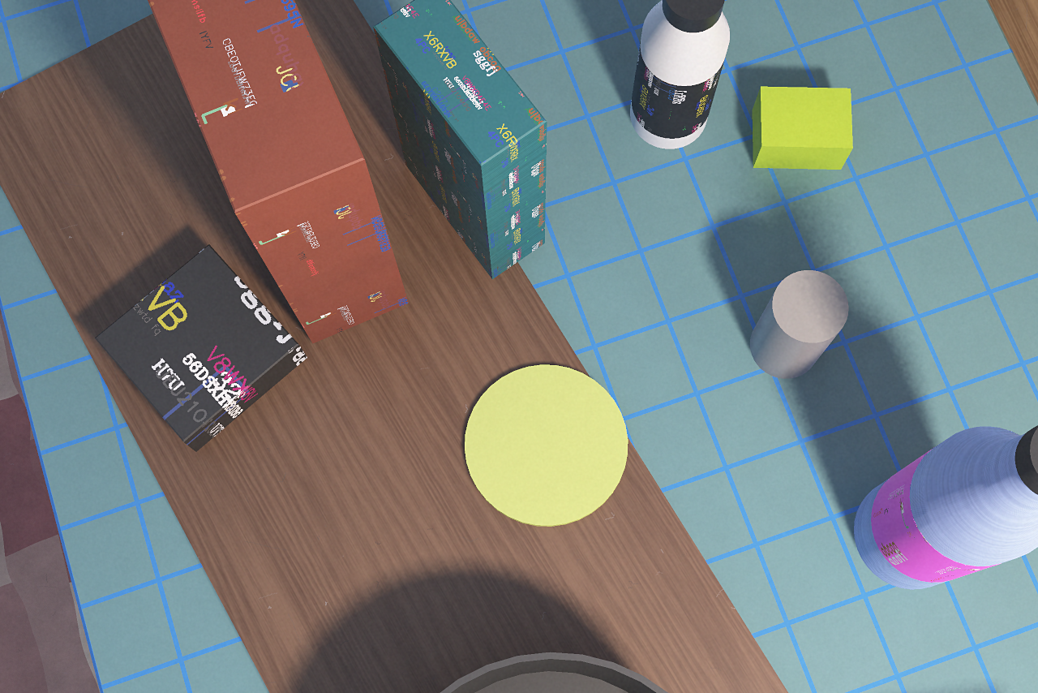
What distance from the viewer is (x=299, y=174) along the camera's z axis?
57.4 cm

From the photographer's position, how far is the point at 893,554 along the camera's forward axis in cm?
68.3

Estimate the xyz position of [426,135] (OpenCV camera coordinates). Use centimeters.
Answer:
(-4.6, -10.5, 68.6)

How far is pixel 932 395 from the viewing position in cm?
76.2

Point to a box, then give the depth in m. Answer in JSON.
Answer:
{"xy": [201, 348], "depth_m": 0.741}

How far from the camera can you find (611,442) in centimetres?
75.1

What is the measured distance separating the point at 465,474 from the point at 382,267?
12.6 cm

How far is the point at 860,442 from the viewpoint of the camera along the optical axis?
756mm

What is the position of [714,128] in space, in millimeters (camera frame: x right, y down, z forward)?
(115, -127, 805)

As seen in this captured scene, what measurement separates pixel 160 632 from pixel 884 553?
14.98 inches

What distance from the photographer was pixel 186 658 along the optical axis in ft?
2.39

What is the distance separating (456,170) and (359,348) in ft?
0.46

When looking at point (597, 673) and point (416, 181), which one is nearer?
point (597, 673)

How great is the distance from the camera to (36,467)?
143.3 centimetres

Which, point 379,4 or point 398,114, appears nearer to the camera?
point 398,114

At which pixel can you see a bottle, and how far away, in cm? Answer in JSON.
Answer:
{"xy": [678, 71], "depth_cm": 70.8}

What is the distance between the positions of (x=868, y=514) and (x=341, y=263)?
299 mm

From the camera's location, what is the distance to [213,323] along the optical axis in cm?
74.4

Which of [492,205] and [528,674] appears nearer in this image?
[492,205]
